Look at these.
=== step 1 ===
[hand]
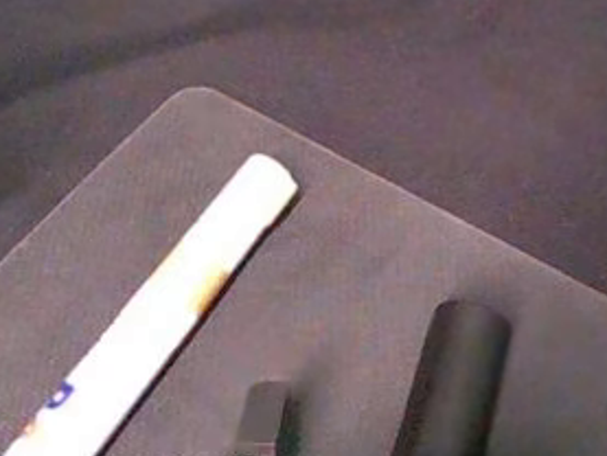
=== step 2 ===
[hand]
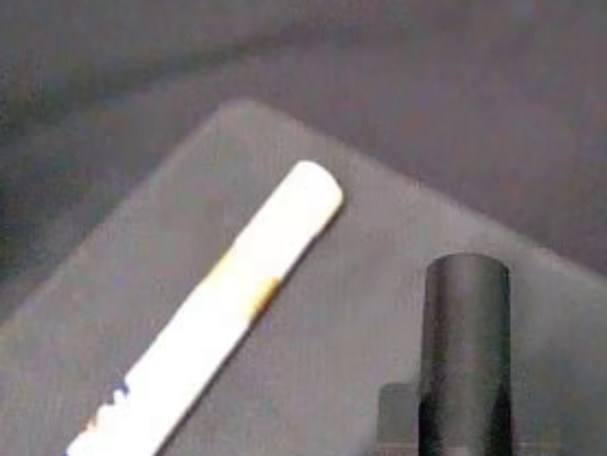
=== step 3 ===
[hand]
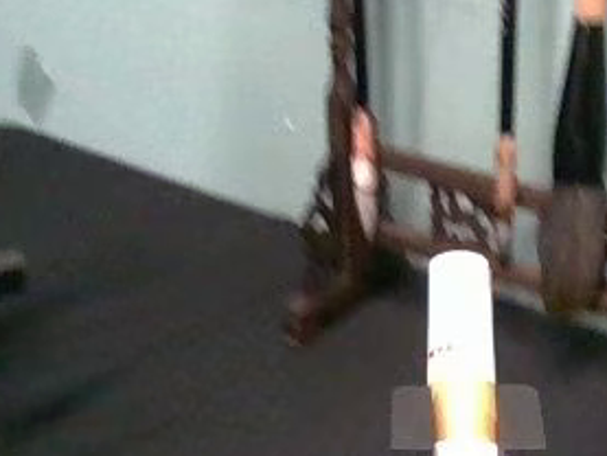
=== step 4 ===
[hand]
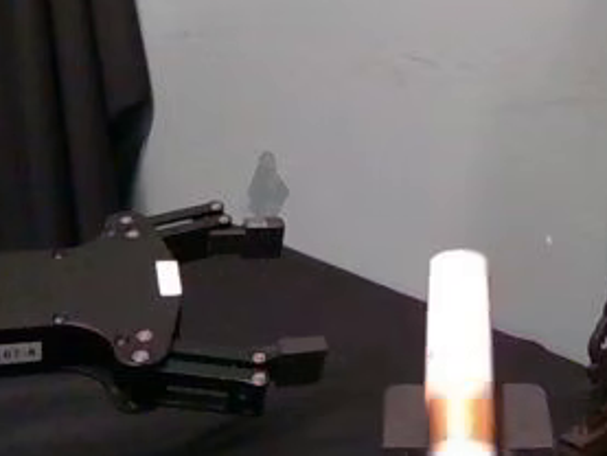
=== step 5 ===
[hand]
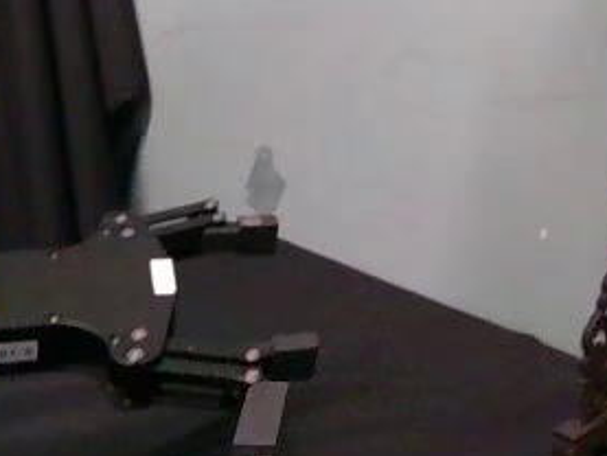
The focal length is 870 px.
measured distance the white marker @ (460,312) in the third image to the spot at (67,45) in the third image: 657 millimeters
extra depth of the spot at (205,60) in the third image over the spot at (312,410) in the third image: 193 millimeters
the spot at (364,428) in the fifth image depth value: 484 millimeters
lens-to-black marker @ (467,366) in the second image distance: 160 millimeters
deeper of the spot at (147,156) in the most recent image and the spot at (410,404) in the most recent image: the spot at (147,156) in the most recent image
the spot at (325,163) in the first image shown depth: 239 millimeters
